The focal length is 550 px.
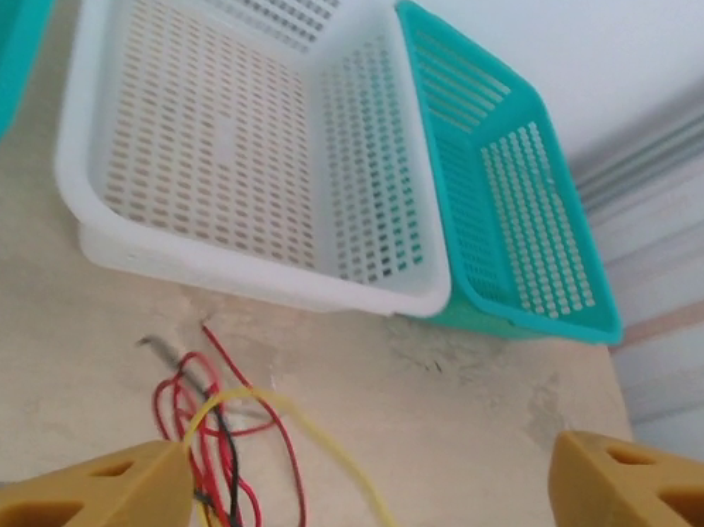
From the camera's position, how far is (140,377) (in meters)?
0.337

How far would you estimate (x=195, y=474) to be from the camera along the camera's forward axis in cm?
32.9

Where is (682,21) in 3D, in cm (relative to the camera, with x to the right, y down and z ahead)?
(42.8, -31.3, 69.7)

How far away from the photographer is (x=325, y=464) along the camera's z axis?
39.5 cm

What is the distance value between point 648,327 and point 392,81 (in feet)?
1.843

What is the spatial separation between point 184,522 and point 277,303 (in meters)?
0.336

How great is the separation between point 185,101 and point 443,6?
1.193 feet

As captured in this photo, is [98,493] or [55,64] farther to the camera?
[55,64]

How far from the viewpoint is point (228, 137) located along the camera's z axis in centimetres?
45.6

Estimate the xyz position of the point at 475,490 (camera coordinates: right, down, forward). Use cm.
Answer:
(10.9, 20.0, 48.2)

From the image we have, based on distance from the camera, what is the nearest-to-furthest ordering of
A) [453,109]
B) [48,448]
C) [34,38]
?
[34,38]
[48,448]
[453,109]

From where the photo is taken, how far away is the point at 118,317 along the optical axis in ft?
1.126

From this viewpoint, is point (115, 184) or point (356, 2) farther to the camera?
point (356, 2)

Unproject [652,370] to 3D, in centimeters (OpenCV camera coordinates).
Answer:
(43.0, 15.4, 77.9)

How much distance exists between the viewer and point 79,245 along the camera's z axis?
0.343m

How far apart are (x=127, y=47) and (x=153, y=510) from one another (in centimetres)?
43.1

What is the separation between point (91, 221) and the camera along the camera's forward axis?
0.246m

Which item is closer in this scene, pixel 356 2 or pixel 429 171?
pixel 429 171

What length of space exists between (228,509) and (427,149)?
0.306 metres

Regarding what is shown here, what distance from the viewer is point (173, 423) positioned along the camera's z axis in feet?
1.110

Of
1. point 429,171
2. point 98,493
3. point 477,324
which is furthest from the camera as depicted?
point 477,324

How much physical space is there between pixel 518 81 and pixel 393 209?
0.343 meters

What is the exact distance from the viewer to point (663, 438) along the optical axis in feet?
2.441
